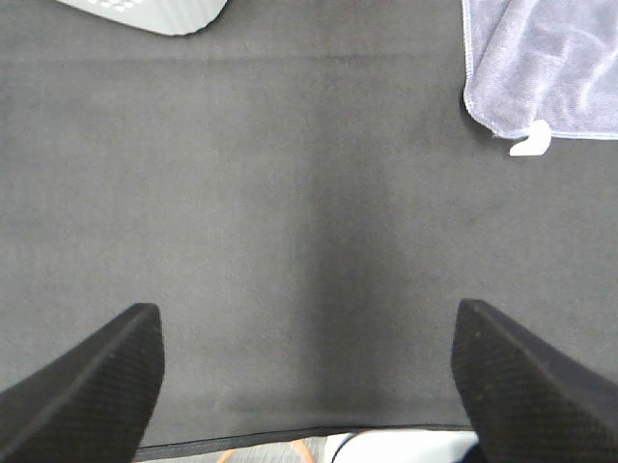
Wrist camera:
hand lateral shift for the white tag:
15.9 cm to the right
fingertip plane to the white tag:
21.4 cm
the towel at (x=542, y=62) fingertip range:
33.4 cm
